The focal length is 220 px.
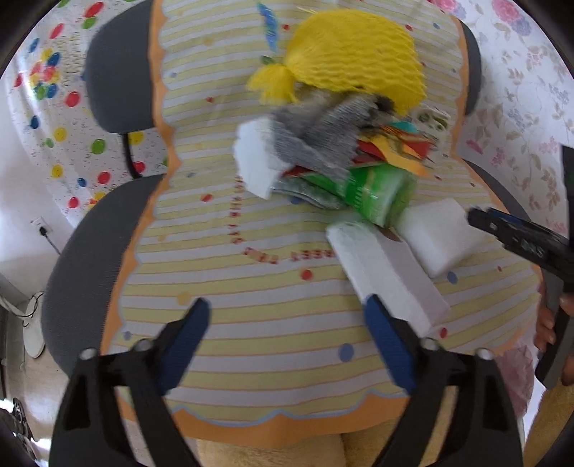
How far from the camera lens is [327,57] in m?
0.147

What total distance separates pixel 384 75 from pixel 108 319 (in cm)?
34.9

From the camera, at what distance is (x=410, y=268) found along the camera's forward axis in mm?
172

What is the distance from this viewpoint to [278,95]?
19.1cm

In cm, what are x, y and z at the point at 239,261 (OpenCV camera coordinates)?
(-4.4, 1.8, 20.1)

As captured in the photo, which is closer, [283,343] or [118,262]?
[283,343]

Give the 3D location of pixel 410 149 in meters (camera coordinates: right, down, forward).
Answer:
(0.109, -0.081, 0.159)

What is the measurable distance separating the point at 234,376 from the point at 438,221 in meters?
0.233

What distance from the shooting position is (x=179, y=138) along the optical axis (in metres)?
0.312

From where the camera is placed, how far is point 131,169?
35.1 cm

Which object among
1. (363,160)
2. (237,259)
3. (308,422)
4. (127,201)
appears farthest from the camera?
(127,201)

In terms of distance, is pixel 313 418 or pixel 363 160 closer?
pixel 313 418

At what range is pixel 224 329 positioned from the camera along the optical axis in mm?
162

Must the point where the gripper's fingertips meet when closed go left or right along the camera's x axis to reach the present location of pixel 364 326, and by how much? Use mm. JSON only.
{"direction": "right", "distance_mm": 63}

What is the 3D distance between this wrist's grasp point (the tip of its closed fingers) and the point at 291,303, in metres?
0.041

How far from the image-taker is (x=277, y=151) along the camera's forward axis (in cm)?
16.1

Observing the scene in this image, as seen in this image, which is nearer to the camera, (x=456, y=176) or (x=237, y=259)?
(x=237, y=259)

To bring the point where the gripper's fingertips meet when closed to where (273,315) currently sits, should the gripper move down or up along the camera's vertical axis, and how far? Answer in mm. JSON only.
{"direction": "down", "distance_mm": 22}

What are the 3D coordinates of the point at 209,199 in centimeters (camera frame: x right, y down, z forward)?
(-9.9, -5.5, 26.9)

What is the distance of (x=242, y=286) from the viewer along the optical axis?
0.605 ft

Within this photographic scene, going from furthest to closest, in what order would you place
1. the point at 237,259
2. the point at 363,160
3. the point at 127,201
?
the point at 127,201 > the point at 237,259 > the point at 363,160

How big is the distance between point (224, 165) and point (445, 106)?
446 mm

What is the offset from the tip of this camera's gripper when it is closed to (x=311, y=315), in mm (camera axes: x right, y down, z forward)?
(19, 21, 30)

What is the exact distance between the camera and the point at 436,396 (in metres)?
0.041

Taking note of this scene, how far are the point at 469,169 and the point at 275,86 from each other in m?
0.410

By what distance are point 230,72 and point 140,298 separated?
0.312 m

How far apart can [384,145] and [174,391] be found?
0.883 feet
